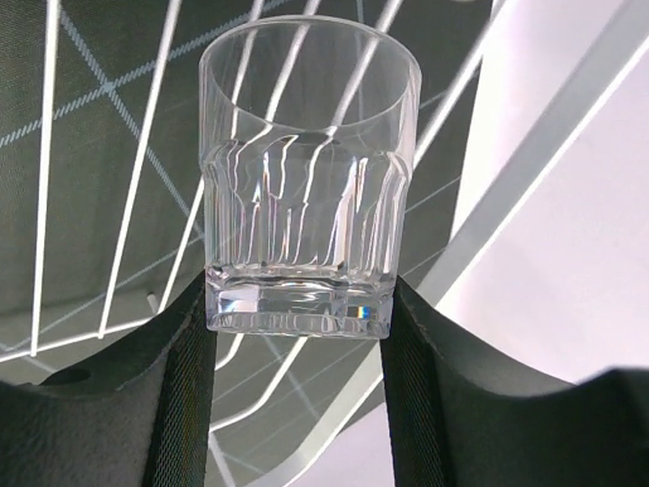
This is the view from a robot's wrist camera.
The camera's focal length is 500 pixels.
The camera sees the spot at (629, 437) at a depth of 1.5 inches.
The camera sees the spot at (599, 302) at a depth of 14.3 inches.
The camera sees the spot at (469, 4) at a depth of 9.9 inches.
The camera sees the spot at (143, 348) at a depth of 3.5 inches.
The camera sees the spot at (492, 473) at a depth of 2.4 inches.
